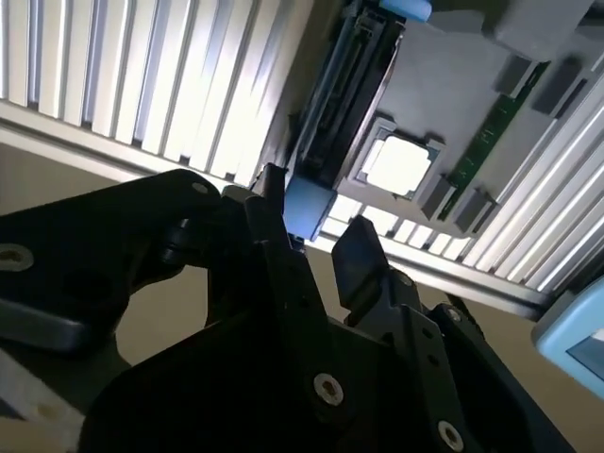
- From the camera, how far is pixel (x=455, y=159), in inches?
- roughly 12.2 inches
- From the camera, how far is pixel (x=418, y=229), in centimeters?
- roughly 35.3 centimeters
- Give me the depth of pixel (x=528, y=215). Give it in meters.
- roughly 0.347 meters
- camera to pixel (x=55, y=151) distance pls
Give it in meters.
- roughly 0.306 meters
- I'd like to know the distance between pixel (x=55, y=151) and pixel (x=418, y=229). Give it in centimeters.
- roughly 32.5 centimeters
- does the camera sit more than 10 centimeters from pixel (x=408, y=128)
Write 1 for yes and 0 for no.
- 1
